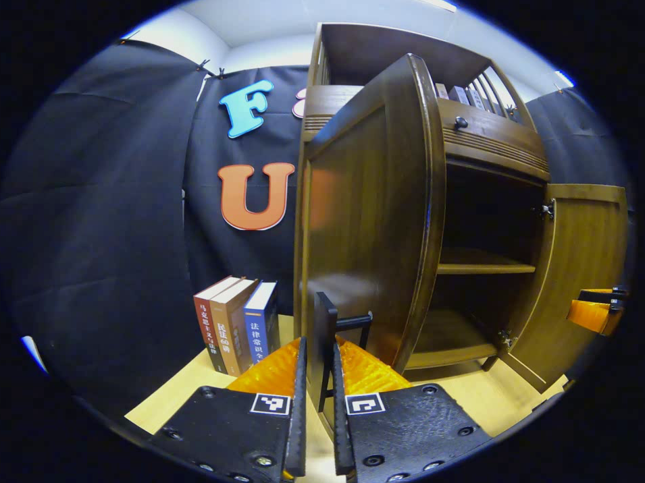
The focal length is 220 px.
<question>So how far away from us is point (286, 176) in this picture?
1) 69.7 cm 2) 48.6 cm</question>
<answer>1)</answer>
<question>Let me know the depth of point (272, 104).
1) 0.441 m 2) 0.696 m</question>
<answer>2)</answer>
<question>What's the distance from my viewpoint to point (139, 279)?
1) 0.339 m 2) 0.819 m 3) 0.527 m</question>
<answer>3)</answer>
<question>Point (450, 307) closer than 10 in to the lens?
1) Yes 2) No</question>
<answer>2)</answer>
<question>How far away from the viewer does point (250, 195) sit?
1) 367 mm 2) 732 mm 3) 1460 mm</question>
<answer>2)</answer>
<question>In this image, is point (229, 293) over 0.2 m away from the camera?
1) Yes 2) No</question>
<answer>1)</answer>
